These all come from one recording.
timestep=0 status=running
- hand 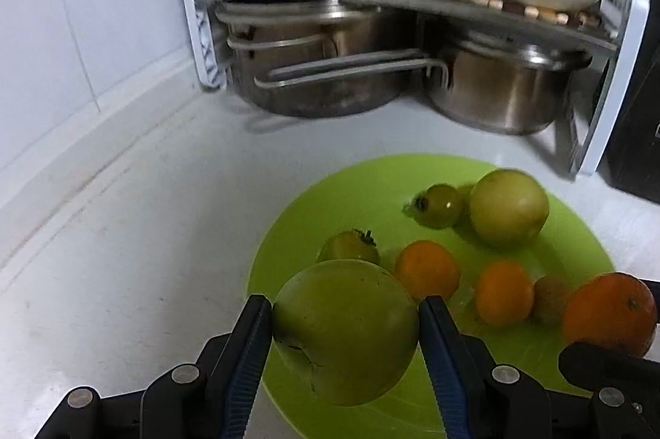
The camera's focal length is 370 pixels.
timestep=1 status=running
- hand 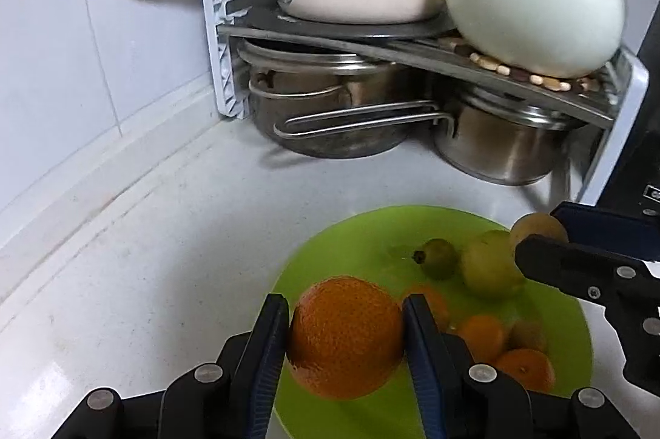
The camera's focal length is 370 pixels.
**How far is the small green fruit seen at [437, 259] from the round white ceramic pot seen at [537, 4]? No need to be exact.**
Approximately 8 in

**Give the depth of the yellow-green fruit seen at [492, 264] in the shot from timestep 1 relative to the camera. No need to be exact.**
Approximately 9 in

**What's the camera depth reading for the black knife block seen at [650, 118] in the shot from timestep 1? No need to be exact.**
Approximately 9 in

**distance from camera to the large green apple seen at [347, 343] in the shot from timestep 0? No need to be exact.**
Approximately 4 in

